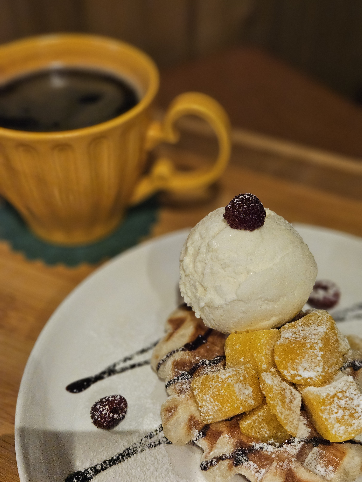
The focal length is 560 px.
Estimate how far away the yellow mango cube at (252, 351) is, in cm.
22.4
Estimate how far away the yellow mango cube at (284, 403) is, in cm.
21.2
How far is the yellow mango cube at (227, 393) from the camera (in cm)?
21.6
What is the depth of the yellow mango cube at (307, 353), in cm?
21.8
